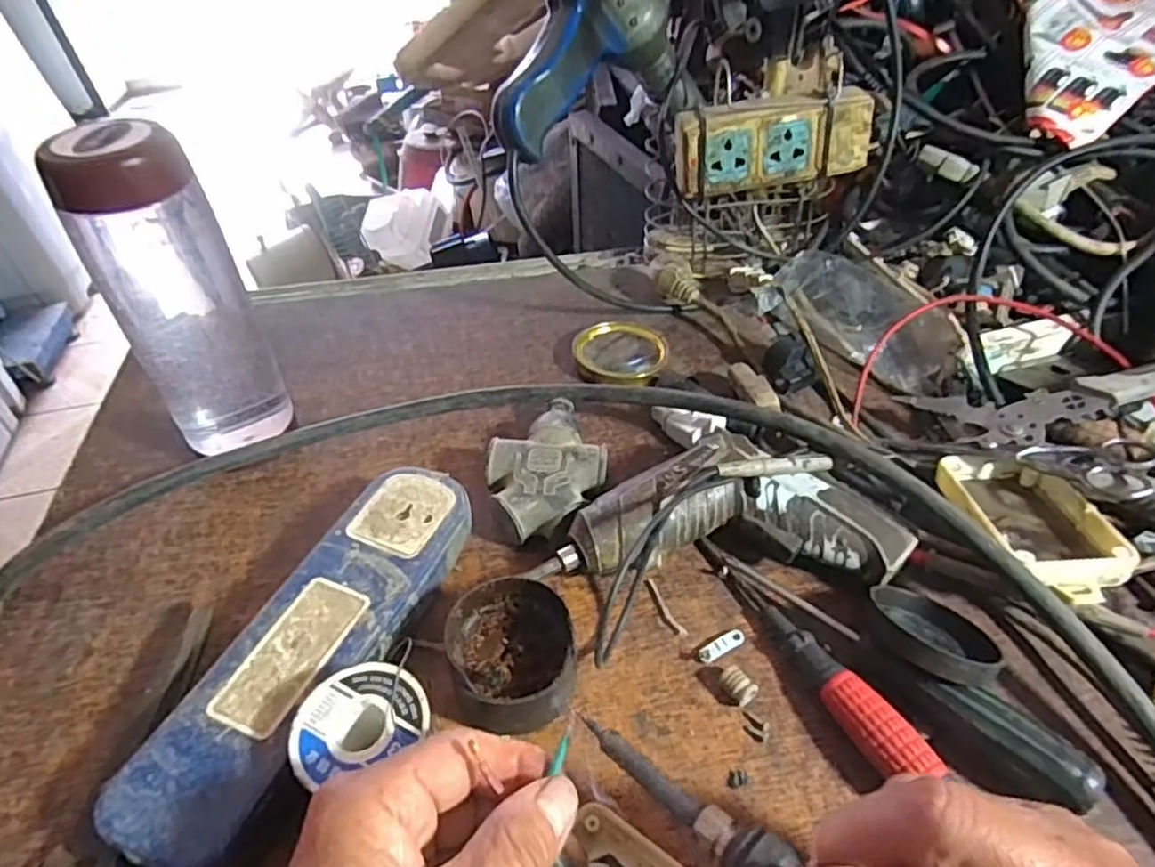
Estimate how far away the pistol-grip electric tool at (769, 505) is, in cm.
36.2
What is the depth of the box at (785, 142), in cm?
48.8
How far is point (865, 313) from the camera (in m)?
0.487
